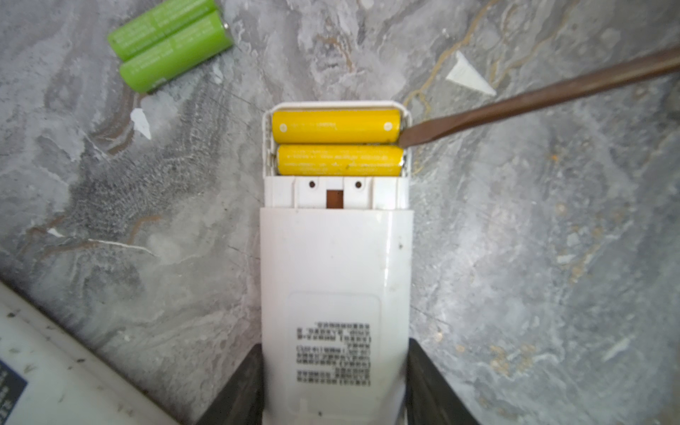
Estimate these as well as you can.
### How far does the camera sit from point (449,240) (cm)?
9.3 centimetres

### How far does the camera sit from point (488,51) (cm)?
8.7 centimetres

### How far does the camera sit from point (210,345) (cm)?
10.4 centimetres

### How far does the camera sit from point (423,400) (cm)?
7.1 centimetres

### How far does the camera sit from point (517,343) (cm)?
9.3 centimetres

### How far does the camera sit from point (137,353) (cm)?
10.7 centimetres

